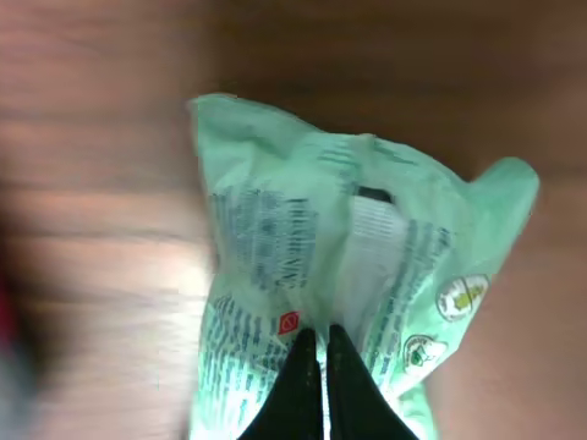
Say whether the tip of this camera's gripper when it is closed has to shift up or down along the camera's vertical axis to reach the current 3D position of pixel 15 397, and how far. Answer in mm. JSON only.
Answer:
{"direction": "down", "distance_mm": 18}

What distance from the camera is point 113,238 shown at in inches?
4.51

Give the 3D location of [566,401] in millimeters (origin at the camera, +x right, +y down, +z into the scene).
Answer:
(95, 63, 132)

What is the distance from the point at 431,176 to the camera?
0.10 meters

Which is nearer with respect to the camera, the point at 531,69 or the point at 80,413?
the point at 531,69

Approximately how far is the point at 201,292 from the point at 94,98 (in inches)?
2.37

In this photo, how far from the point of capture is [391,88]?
102mm

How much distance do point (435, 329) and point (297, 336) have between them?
0.04 meters

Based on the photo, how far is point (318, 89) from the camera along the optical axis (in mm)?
103

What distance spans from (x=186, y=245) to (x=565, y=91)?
0.369 ft

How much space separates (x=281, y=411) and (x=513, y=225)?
82 mm

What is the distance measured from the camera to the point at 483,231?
0.10 metres

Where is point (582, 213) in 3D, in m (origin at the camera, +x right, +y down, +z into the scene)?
(0.085, -0.002, 0.112)

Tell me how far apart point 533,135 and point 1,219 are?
0.489 feet

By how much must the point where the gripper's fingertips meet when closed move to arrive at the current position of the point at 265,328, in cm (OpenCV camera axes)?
(-1.1, -0.8, 0.3)

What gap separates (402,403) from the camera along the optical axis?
0.12 m

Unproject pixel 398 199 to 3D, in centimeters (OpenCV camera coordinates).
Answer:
(2.6, -0.5, 9.6)

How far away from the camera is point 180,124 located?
0.10m

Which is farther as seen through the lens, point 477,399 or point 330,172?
point 477,399

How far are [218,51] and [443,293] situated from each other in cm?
8.5

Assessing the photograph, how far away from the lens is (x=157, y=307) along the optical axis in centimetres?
12.1

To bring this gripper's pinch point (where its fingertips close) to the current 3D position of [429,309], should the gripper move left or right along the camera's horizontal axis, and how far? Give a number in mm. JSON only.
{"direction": "right", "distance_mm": 32}

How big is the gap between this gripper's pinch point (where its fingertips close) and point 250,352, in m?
0.01

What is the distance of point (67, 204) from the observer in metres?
0.11

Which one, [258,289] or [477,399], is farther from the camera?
[477,399]
